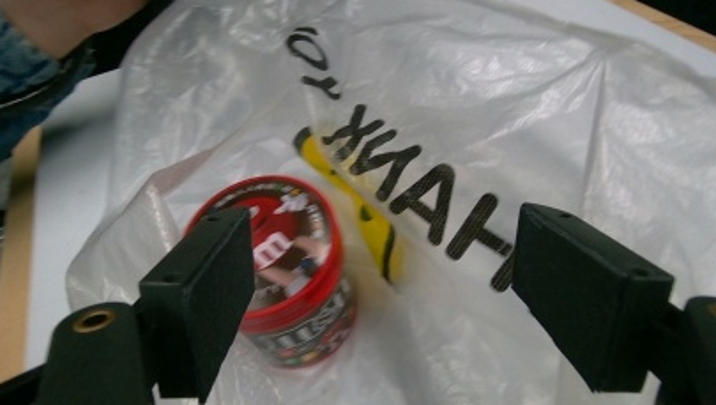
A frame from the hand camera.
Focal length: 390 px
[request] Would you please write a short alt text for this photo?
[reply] A red-lidded round container and a yellow and black object lie with a translucent plastic bag, seen between the black jaws of a gripper.
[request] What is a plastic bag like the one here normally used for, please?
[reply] Carrying shopping or other items
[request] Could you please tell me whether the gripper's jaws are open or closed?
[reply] The gripper's jaws are open.
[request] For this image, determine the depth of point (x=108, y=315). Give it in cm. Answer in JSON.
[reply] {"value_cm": 6.2}
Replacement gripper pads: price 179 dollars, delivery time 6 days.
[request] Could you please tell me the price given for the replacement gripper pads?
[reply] The replacement gripper pads are priced at 179 dollars.
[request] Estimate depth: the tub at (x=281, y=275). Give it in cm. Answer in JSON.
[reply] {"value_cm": 14.0}
